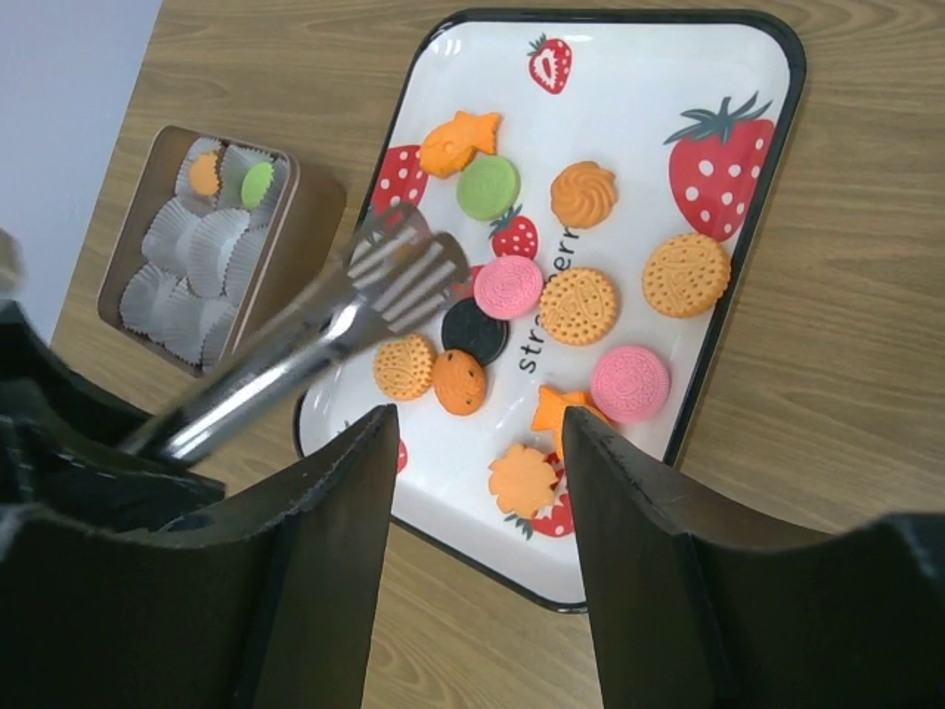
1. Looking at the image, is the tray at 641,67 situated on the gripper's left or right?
right
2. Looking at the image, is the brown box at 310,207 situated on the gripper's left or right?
left
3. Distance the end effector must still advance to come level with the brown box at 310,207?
0.276 m
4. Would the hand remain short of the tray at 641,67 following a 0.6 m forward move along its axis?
nope
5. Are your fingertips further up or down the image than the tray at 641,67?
down
